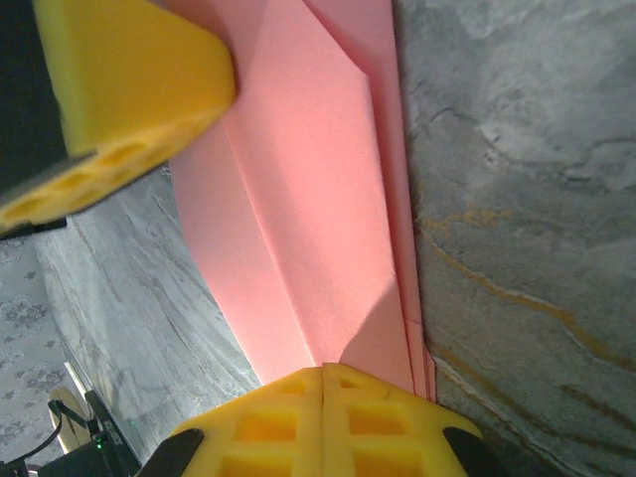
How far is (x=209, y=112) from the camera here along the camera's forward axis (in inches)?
3.53

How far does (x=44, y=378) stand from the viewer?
1.996ft

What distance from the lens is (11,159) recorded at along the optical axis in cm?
7.0

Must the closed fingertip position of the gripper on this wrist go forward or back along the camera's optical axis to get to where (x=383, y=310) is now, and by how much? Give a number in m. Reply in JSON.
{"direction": "back", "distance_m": 0.019}

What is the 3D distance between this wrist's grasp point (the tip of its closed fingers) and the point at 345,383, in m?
0.013

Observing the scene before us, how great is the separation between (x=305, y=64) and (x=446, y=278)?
0.047 meters

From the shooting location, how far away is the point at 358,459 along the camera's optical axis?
57 millimetres

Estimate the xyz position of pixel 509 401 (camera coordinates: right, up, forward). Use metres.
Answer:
(0.030, -0.026, 0.062)

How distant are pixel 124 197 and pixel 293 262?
5.13 inches

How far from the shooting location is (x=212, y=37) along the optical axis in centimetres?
8.7

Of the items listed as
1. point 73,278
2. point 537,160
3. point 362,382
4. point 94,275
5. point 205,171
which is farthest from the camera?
point 73,278

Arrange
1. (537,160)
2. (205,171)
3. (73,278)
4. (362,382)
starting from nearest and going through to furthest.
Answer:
(537,160) → (362,382) → (205,171) → (73,278)

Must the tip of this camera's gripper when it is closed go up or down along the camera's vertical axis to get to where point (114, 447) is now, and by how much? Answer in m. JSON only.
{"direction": "down", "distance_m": 0.166}

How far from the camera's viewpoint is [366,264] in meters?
0.074

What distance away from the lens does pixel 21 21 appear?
67 millimetres

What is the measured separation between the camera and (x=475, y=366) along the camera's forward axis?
0.065 meters

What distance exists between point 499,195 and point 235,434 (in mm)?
57

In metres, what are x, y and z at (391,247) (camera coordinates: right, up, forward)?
(0.013, -0.002, 0.069)

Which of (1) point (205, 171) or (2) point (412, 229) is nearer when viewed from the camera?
(2) point (412, 229)

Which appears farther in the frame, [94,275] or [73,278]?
[73,278]

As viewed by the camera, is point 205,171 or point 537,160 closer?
point 537,160

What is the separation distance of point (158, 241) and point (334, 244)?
0.364ft

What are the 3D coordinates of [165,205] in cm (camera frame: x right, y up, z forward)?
(-5.9, 1.3, 14.9)

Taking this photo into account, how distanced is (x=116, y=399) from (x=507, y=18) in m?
0.399

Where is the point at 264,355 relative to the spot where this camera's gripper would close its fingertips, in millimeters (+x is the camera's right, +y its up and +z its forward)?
(-17, 1, 23)

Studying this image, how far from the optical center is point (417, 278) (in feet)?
0.227

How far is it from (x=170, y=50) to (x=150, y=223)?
0.101 metres
